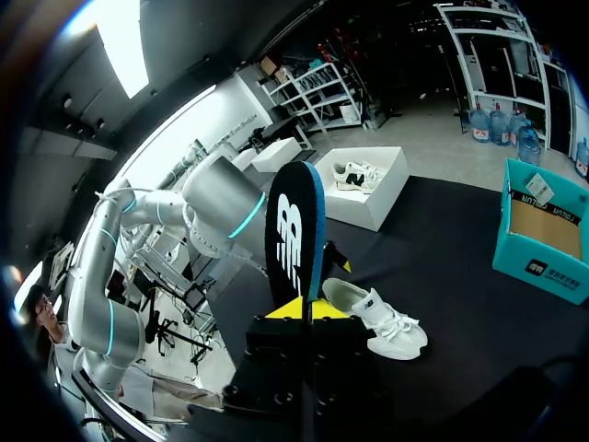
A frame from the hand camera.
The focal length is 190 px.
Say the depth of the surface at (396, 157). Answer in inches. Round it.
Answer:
Around 23 inches
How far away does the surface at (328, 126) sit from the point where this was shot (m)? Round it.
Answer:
Around 3.75 metres
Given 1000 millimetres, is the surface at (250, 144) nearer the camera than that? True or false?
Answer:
False
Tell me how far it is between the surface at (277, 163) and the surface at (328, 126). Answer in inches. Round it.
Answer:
Around 115 inches
